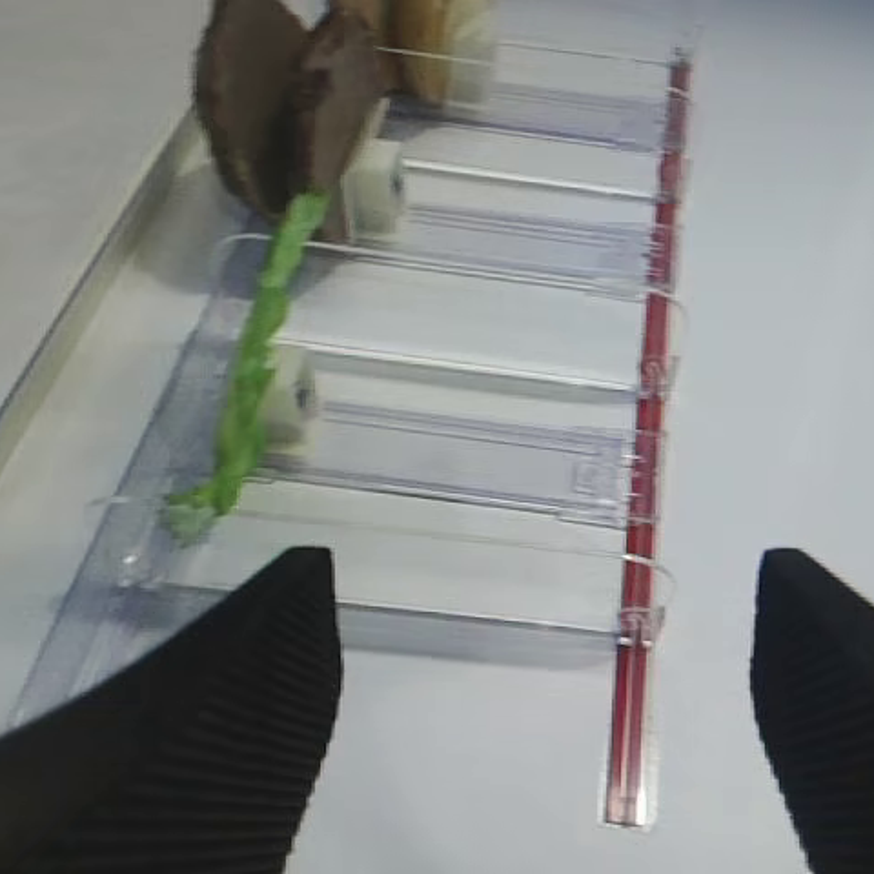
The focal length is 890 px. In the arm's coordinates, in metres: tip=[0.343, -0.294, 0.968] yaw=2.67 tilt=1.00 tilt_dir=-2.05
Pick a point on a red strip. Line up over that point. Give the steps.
Red strip: at (627, 747)
Going straight down, the gripper lands at: (535, 832)
Offset right in the picture ≈ 0.028 m
Offset up in the picture ≈ 0.024 m
Picture right, in the arm's axes = (cos(yaw), sin(yaw)) = (cos(2.67), sin(2.67)) = (-0.891, 0.454)
Picture up, in the arm's axes = (-sin(yaw), cos(yaw)) = (-0.454, -0.891)
Move = offset right × picture right + offset up × picture up = 0.028 × (-0.891, 0.454) + 0.024 × (-0.454, -0.891) = (-0.036, -0.009) m
Target = tip + move = (0.343, -0.294) + (-0.036, -0.009) = (0.307, -0.303) m
Distance to move = √((-0.036)² + (-0.009)²) = 0.037 m
Already lined up (within 0.02 m)? 0.037 ≥ 0.02, so no
